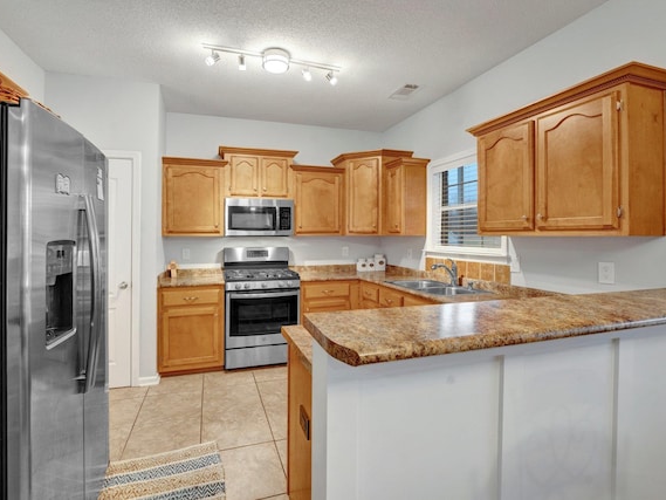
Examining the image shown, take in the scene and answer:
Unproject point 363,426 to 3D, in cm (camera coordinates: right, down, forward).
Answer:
(8, 46, 90)

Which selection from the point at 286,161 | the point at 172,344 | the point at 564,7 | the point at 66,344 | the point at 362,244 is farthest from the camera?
the point at 362,244

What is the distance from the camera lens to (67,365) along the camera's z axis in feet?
4.14

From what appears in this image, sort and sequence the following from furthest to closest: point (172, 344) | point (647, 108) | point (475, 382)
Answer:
point (172, 344) > point (647, 108) > point (475, 382)

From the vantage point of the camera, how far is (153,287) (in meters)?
3.19

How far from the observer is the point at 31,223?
103 centimetres

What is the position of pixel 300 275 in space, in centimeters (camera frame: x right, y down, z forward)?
(-40, 31, 408)

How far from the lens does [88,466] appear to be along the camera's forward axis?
151 cm

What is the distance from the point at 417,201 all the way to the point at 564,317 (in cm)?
291

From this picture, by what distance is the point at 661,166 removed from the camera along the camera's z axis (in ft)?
6.01

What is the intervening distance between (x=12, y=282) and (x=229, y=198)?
9.59ft

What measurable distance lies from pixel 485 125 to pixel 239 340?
2937 millimetres

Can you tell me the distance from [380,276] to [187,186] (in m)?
2.43

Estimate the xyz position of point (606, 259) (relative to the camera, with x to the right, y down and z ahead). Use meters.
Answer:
(1.64, 0.06, 2.13)

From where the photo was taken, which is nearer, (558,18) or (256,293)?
(558,18)

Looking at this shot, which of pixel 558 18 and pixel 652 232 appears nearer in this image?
pixel 652 232

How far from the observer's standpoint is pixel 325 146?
4.62 meters

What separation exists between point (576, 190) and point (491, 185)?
25.4 inches

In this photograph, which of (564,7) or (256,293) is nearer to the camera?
(564,7)

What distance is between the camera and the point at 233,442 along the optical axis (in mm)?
2295

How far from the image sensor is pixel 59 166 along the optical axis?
118 centimetres

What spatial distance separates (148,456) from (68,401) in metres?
1.14

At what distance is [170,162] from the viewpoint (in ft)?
11.8
